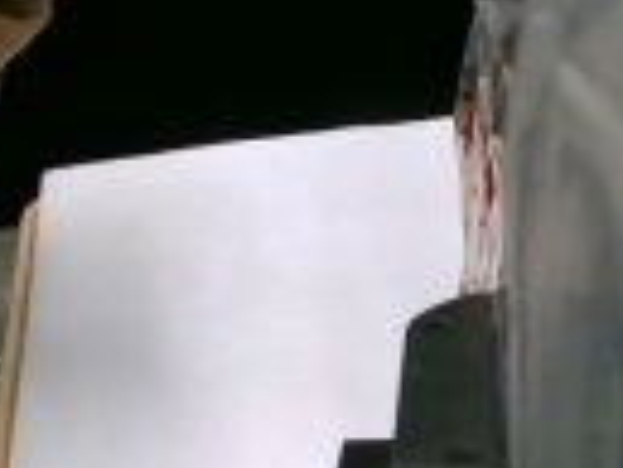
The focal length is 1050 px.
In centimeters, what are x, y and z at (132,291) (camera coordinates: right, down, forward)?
(-8.3, 2.9, 52.1)

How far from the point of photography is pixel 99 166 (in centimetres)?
61.9

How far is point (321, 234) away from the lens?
1.779ft

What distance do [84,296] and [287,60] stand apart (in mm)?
647

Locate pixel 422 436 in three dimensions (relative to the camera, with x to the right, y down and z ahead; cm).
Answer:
(0.9, 1.7, 8.5)

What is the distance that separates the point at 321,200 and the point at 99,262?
117 mm

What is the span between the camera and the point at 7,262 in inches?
66.17

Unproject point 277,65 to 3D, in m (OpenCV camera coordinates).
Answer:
(-0.030, -0.174, 1.127)

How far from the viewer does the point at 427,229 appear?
21.01 inches

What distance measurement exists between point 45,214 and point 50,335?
0.103 metres

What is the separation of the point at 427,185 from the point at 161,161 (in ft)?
0.503

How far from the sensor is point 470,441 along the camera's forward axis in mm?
84

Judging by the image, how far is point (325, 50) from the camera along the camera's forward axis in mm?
1126

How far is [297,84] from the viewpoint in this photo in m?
1.140

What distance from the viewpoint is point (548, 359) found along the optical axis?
67mm

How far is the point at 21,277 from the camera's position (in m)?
0.548

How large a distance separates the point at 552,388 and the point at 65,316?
18.26 inches
